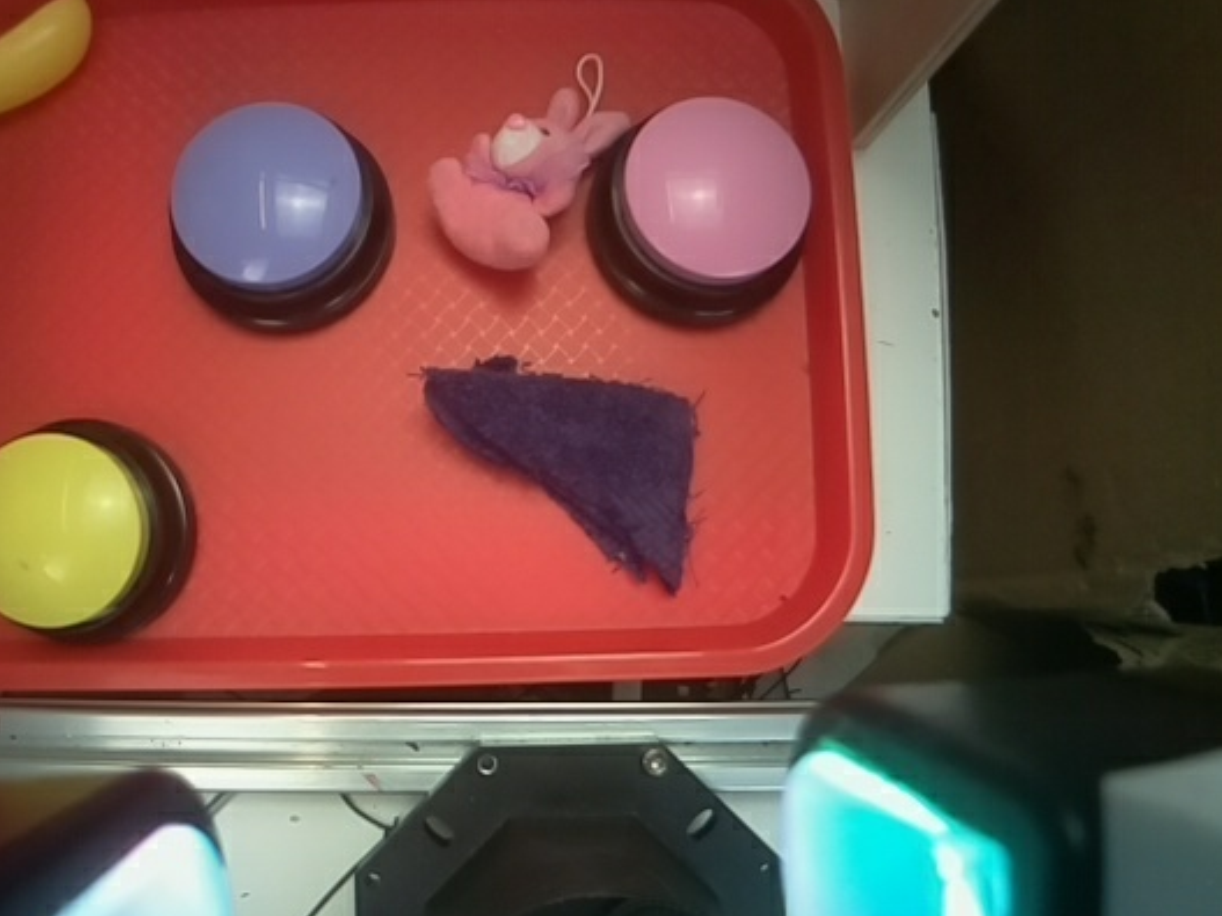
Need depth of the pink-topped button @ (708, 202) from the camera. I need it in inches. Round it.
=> Roughly 11 inches from the viewpoint.
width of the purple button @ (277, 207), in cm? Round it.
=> The purple button @ (277, 207): about 8 centimetres.
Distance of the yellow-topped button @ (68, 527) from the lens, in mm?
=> About 258 millimetres.
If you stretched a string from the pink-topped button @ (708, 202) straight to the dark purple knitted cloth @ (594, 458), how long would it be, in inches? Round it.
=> Just about 4 inches.
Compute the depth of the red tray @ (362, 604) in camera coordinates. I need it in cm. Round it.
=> Approximately 30 centimetres.
